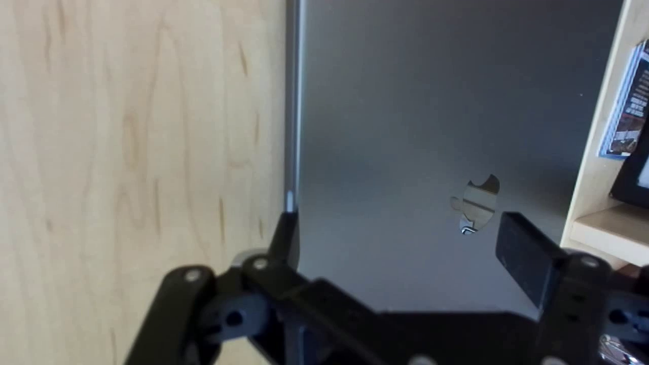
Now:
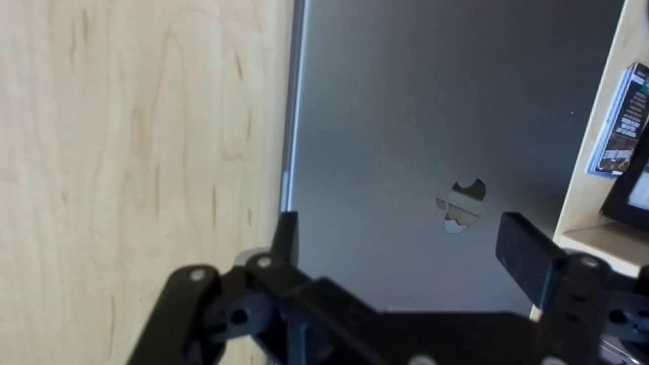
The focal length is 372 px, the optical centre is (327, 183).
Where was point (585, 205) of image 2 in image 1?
[596, 188]
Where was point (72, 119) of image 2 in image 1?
[52, 131]
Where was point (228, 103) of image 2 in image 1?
[232, 102]
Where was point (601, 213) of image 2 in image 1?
[611, 196]
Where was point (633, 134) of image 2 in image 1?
[640, 113]
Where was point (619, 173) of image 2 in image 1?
[628, 154]
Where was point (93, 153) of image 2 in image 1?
[79, 169]
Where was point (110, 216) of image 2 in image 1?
[105, 241]
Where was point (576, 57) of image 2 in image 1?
[588, 36]
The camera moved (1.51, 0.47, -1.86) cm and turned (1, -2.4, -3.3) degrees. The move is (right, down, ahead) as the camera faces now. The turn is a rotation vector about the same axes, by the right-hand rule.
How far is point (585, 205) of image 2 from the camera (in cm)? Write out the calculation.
In image 1: (596, 188)
Lens distortion: small
Without the rotation = (596, 188) rotated by (-1, 2.4, 3.3) degrees = (620, 211)
Shift in x = 620 - 585 = 35 px
Pixels from centre = 620 - 327 = 293 px
Depth = (focal length * move right - pixels from centre * move ahead) / shift = (372 * 1.51 - 293 * (-1.86)) / 35 = (561.72 - (-544.98)) / 35 = 1106.7 / 35 = 31.6 cm
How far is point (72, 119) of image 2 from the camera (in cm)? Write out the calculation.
In image 1: (52, 131)
Lens distortion: small
Without the rotation = (52, 131) rotated by (-1, 2.4, 3.3) degrees = (79, 124)
Shift in x = 79 - 72 = 7 px, too small to triangulate
Estimated depth: about 13.8 cm
